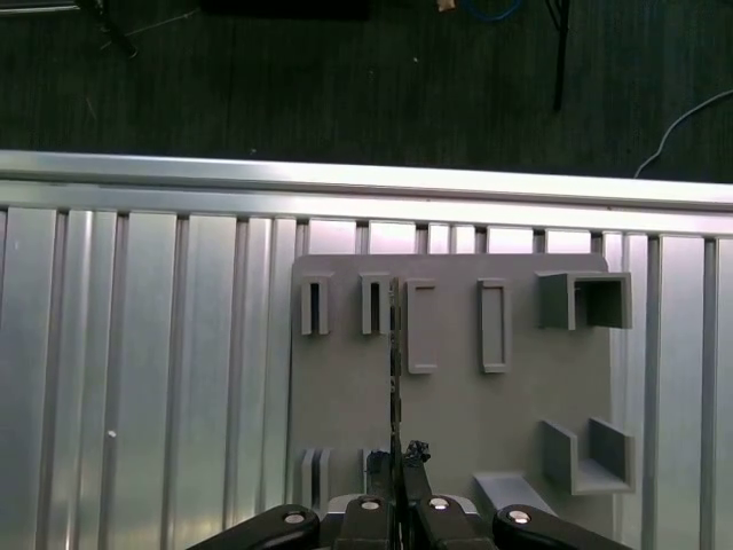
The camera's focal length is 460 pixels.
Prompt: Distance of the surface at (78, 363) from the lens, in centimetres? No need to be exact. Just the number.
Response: 29

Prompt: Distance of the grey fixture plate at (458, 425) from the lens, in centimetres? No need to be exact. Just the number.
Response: 29

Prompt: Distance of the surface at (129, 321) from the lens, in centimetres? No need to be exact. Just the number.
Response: 29

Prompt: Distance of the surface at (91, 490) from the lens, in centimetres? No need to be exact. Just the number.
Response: 29

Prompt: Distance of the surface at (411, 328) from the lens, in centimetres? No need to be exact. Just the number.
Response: 28

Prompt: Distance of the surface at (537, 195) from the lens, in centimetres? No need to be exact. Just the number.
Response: 30

